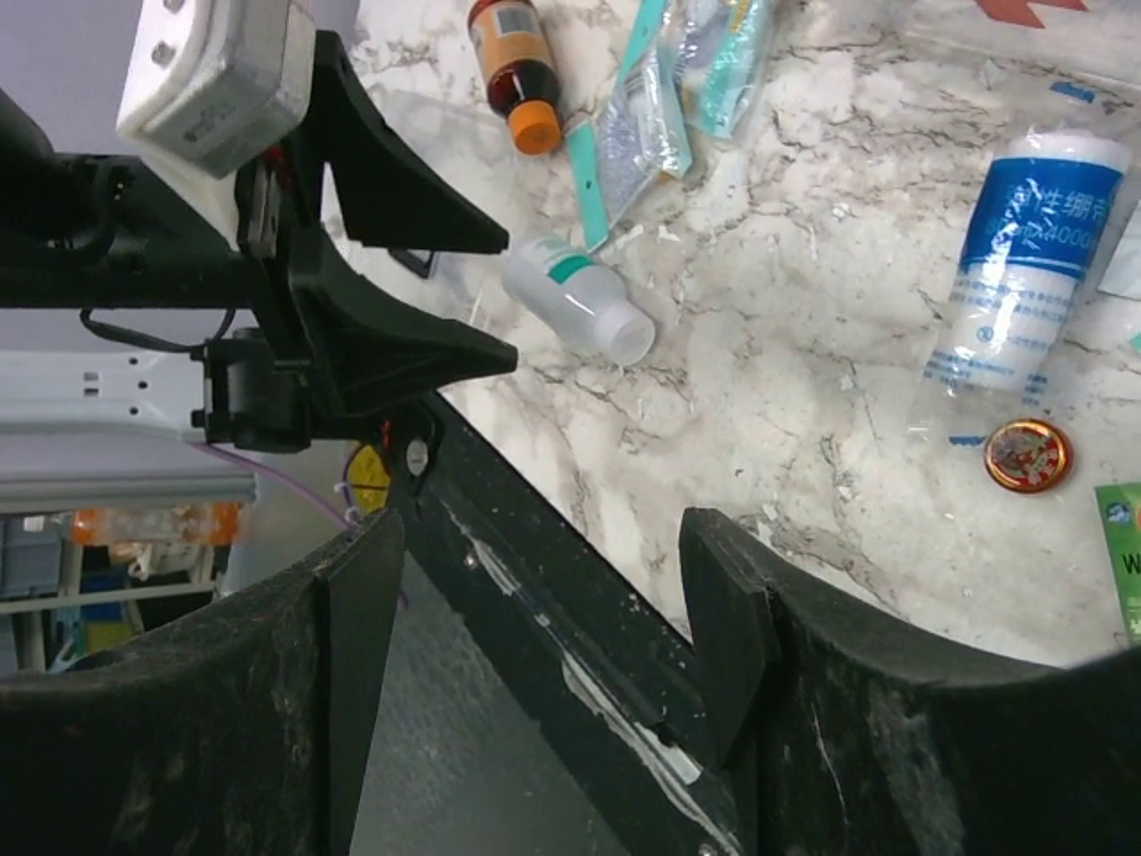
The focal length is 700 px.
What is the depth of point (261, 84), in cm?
17.5
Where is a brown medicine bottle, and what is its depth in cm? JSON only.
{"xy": [508, 40], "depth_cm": 41.3}
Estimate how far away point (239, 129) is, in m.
0.184
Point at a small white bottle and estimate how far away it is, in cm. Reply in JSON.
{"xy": [576, 295], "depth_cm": 36.2}
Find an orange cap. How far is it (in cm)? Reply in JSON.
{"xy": [532, 123], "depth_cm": 40.6}
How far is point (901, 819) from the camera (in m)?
0.060
